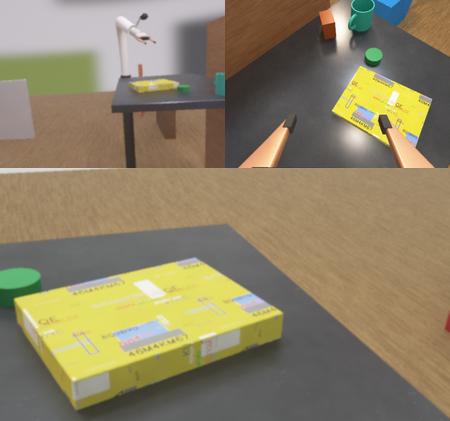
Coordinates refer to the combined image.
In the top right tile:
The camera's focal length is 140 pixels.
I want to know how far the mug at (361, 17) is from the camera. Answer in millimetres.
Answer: Approximately 433 millimetres
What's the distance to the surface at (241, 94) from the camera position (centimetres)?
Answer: Approximately 40.5 centimetres
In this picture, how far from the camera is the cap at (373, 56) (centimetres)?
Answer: Approximately 41.1 centimetres
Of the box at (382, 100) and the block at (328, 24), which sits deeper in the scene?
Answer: The block
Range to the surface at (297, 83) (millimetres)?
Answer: Approximately 411 millimetres
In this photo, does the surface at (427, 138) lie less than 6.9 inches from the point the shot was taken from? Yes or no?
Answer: No
